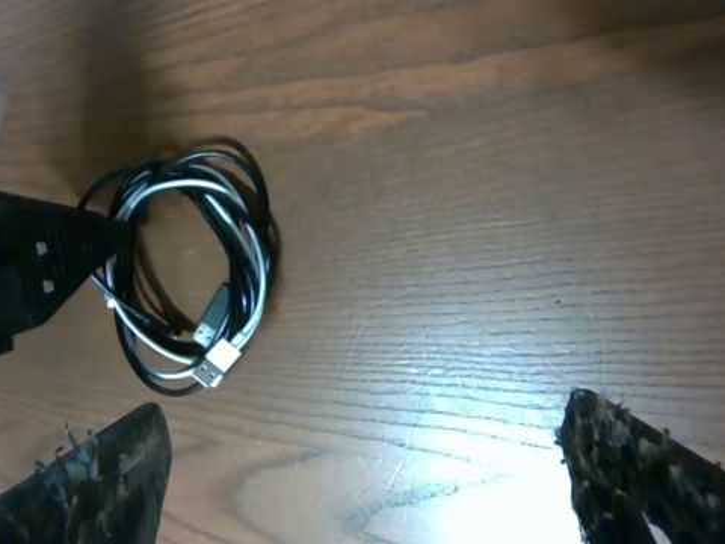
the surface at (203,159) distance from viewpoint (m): 0.295
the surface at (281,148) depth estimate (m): 0.274
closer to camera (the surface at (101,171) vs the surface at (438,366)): surface at (438,366)
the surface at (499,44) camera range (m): 0.221
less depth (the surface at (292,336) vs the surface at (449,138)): surface at (449,138)
